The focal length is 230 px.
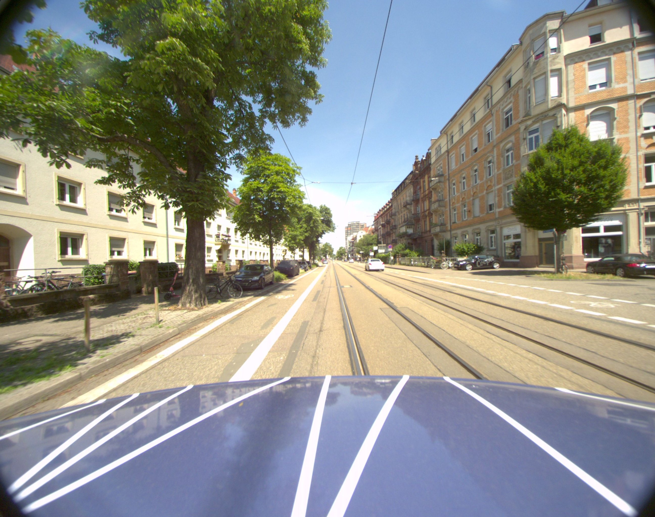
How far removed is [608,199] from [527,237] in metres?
7.78

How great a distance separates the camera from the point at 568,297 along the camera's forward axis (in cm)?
816

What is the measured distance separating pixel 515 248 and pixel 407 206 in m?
26.9

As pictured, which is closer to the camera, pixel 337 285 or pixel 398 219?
pixel 337 285

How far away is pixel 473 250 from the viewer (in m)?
23.5

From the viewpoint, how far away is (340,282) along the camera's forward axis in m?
15.5

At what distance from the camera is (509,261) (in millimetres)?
22786

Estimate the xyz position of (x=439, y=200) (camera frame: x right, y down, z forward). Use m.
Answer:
(16.64, -9.09, 34.54)

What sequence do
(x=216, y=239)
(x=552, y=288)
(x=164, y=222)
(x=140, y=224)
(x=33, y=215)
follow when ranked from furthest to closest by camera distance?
(x=216, y=239)
(x=164, y=222)
(x=140, y=224)
(x=33, y=215)
(x=552, y=288)

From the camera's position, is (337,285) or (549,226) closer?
(337,285)

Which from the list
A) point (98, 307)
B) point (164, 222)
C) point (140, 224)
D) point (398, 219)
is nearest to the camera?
point (98, 307)

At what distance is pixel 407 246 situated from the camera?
42940mm

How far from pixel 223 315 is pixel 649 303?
13327 millimetres

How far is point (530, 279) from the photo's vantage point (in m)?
14.1

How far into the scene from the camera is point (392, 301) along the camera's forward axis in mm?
8457

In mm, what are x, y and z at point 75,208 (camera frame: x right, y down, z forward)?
(-14526, -3022, 13172)

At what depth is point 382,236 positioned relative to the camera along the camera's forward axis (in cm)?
7926

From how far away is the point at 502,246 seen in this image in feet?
76.9

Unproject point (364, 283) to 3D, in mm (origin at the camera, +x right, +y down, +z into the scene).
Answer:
(2235, 1398, 14331)

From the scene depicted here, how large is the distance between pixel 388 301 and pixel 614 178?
15378mm

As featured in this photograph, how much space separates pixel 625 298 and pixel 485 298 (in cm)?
443

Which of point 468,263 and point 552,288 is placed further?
point 468,263

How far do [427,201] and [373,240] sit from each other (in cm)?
3423
